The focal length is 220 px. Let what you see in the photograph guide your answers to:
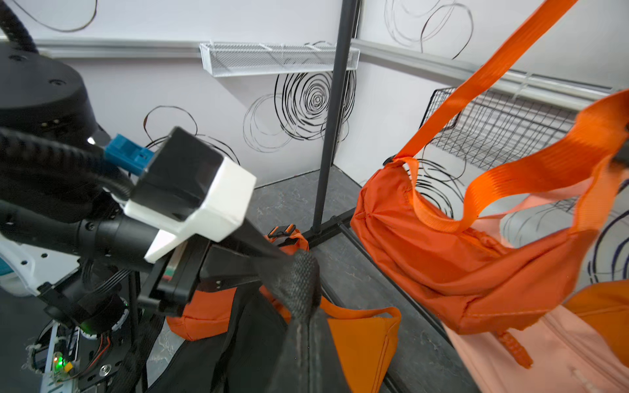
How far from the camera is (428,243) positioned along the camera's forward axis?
296 millimetres

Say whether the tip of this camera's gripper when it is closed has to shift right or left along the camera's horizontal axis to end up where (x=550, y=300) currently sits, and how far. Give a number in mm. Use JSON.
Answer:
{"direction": "right", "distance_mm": 188}

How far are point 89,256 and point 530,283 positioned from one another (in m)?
0.33

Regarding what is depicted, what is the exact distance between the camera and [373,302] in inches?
19.87

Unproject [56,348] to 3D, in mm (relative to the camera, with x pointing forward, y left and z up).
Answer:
(361, 413, -235)

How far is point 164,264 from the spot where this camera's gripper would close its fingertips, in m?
0.11

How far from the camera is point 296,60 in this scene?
2.048ft

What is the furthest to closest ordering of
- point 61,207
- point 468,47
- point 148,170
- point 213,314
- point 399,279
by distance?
point 468,47 → point 213,314 → point 399,279 → point 61,207 → point 148,170

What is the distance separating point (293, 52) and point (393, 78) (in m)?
0.31

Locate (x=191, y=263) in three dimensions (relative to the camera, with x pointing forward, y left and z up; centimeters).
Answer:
(14.8, 7.8, -4.2)

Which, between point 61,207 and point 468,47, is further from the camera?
point 468,47

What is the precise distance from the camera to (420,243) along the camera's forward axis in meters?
0.30

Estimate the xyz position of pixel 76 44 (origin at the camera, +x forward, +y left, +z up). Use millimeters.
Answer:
(416, 440, 268)

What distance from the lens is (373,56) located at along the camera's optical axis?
70.0cm

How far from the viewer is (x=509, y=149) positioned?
18.74 inches

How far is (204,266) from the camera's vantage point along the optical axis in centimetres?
15.0

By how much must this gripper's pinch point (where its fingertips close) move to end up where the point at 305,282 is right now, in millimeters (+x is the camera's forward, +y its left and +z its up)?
(3, 2, 15)

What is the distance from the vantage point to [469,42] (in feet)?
1.60

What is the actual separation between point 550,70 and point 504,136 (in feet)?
0.39

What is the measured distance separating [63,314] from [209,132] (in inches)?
18.82

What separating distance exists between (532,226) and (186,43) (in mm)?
867

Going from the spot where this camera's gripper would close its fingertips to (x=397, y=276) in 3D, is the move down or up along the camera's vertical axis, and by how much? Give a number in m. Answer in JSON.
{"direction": "down", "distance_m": 0.039}

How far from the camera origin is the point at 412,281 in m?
0.25

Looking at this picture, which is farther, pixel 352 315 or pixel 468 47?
pixel 468 47

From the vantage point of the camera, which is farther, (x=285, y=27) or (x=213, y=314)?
(x=285, y=27)

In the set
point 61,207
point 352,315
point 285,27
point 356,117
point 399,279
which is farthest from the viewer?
point 356,117

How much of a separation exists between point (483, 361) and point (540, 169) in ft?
0.60
